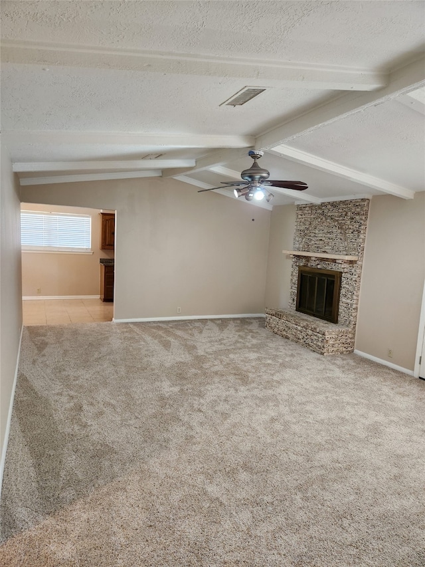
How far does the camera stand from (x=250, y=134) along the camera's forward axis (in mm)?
3799

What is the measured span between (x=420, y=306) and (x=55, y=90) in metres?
4.65

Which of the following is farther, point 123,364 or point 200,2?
point 123,364

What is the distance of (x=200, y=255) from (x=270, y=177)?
2.33 metres

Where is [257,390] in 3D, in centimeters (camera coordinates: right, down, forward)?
(51, 120, 414)

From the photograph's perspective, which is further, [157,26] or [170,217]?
[170,217]

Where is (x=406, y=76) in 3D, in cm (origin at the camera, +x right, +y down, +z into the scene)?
(113, -121, 216)

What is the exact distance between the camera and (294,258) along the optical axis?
7.13 meters

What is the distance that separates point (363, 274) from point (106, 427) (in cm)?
426

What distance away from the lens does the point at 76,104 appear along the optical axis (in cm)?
241

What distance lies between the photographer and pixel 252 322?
749cm

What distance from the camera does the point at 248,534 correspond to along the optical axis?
6.93 ft

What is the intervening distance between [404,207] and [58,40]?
4.69 metres

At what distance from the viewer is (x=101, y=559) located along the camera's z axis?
1.90 meters

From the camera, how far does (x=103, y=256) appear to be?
30.2ft

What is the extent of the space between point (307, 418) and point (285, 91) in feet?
9.29

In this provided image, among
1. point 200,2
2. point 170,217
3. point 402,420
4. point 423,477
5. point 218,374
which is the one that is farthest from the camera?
point 170,217

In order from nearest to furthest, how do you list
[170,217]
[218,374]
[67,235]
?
[218,374] → [170,217] → [67,235]

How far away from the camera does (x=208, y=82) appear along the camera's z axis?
2.23m

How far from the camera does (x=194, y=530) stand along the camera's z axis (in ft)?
6.94

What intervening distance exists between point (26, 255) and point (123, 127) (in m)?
6.51

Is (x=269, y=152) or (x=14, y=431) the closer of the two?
(x=14, y=431)

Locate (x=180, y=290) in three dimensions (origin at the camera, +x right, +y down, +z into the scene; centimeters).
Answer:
(-63, 13, 738)
